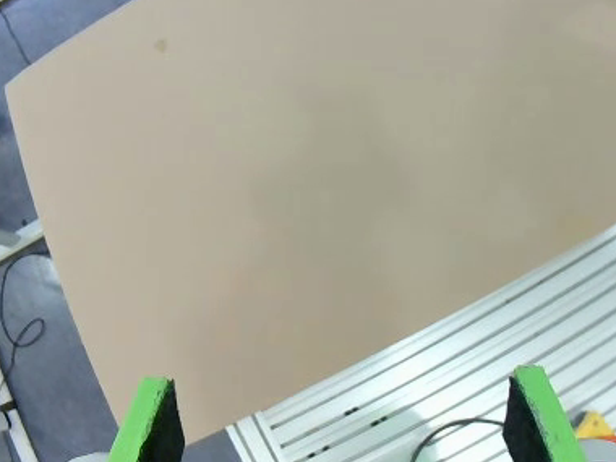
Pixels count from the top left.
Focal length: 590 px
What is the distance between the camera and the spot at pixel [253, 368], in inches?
approximately 26.7 inches
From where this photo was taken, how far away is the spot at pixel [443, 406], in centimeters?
approximately 76.2 centimeters
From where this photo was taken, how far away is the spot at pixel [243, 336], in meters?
approximately 0.686 meters
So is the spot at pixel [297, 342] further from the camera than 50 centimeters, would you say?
yes
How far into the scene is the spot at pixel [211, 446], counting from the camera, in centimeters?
approximately 156.7 centimeters
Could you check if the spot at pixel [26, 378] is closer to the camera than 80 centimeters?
no
